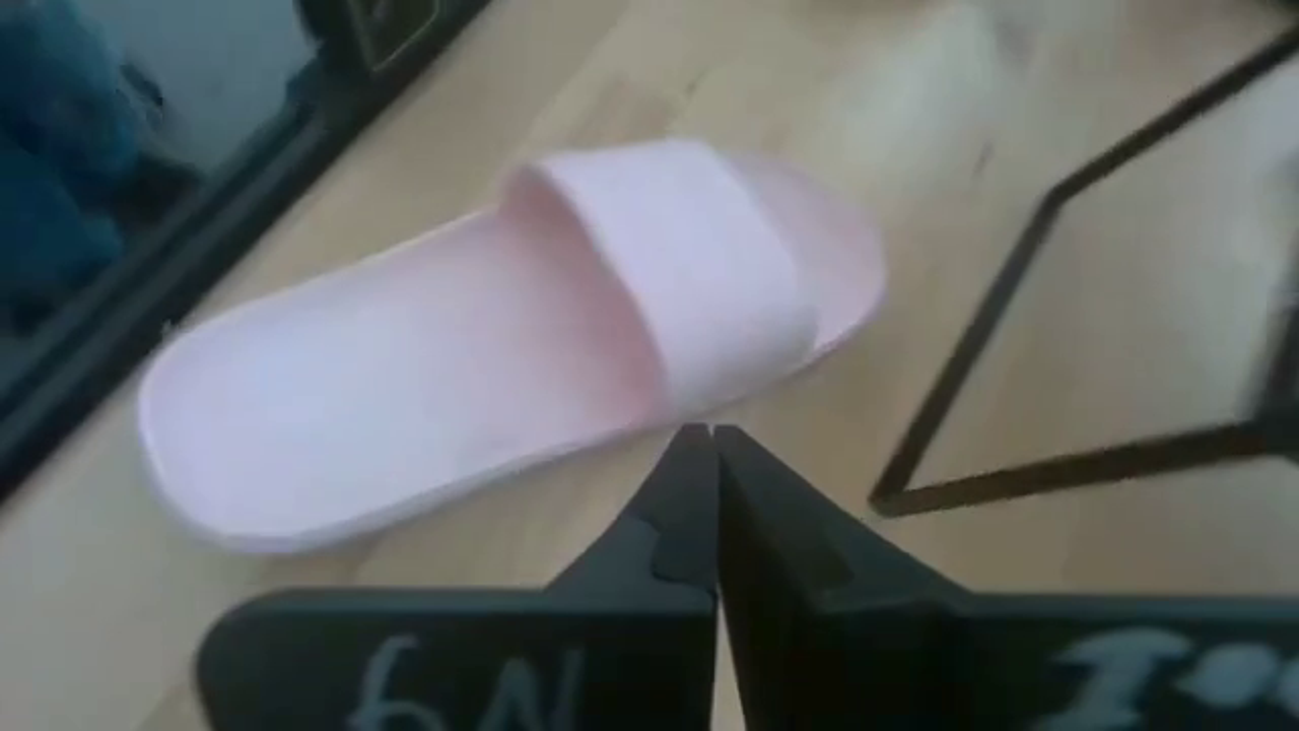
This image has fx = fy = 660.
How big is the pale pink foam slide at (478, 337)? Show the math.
True span ≈ 23.9 cm
Edge pixels: (146, 455), (848, 207)
Span in the image = √((848 − 146)² + (455 − 207)²) = 745 px
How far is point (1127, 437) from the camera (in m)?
0.29
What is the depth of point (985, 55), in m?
0.35
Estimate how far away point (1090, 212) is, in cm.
33.1
